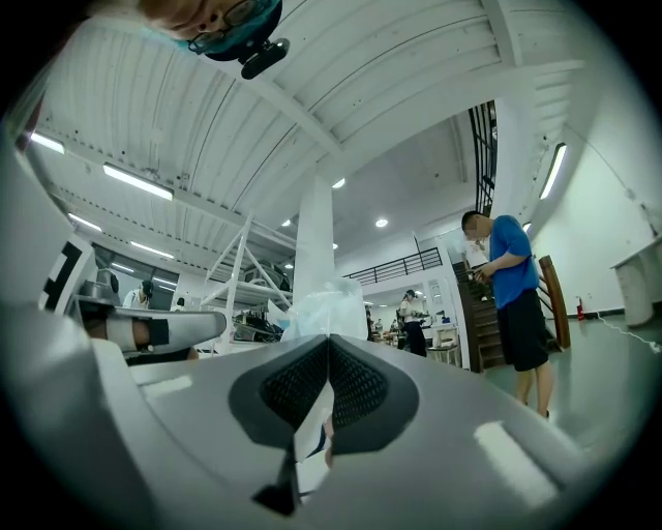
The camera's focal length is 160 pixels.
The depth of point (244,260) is 1.6 m.
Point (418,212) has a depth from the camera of 5.5 m.
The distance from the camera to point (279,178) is 1.8 m.
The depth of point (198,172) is 1.5 m.
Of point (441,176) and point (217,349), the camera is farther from point (441,176).
